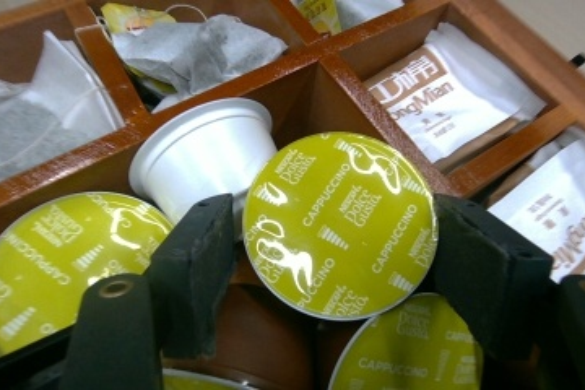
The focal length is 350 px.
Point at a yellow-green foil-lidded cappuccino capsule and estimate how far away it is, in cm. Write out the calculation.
Location: (340, 220)
Edges: (244, 225), (436, 225)
Apparent size = 436 - 244 = 192 px
Physical size ≈ 5.2 cm
Depth = focal length * physical size / apparent size = 350 * 5.2 / 192 = 9.5 cm
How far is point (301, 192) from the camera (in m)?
0.099
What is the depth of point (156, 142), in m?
0.105
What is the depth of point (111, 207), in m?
0.106
